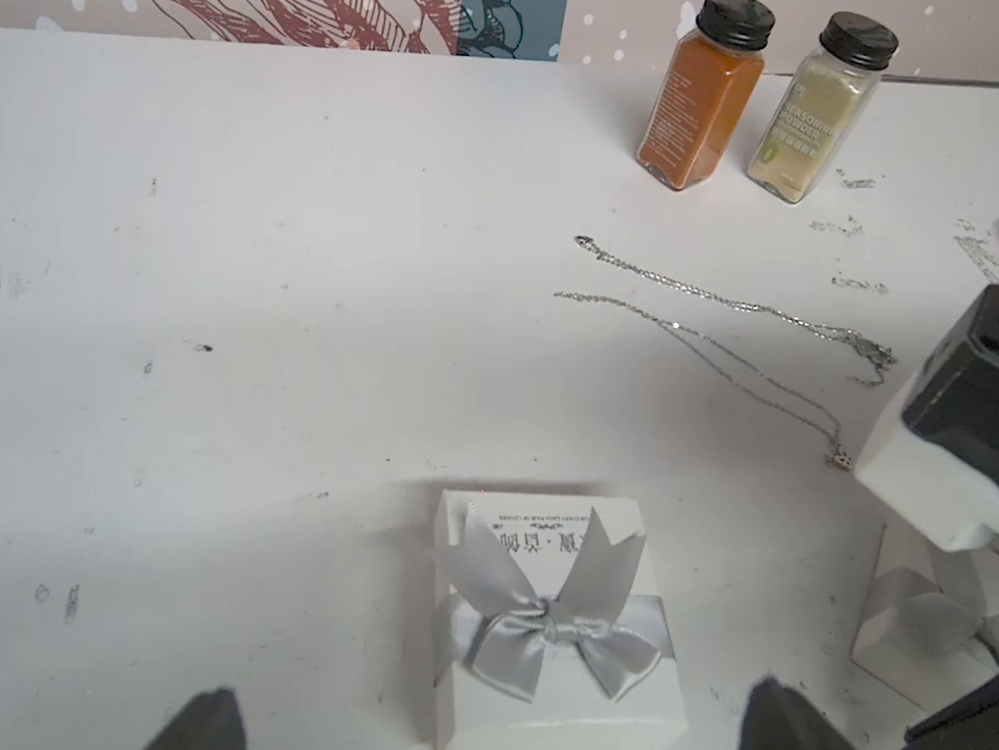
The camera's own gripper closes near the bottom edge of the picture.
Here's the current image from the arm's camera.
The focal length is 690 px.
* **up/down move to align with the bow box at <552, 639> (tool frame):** 3.5 inches down
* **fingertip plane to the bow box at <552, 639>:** 3.4 inches
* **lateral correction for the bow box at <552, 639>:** 0.8 inches to the right
